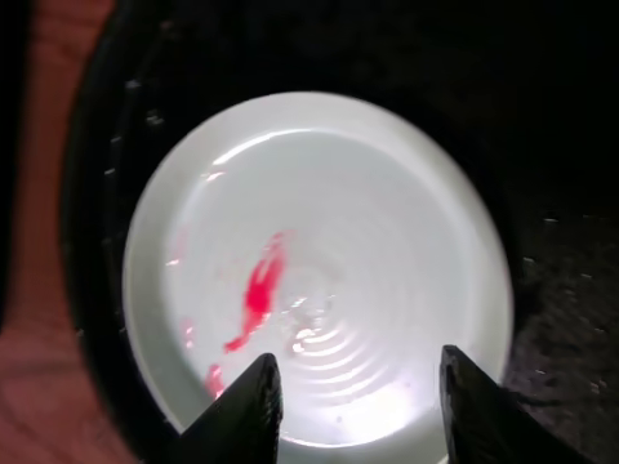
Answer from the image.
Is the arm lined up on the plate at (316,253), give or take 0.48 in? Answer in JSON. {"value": false}
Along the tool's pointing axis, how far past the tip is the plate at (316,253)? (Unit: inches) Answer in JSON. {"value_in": 4.3}
